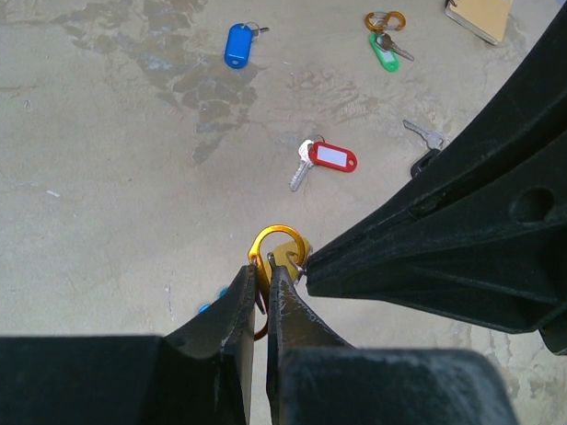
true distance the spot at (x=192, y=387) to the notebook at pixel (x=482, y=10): 546 millimetres.
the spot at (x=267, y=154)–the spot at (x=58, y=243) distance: 177 millimetres.
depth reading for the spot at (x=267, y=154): 320 millimetres.
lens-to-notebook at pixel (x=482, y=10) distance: 440 millimetres.
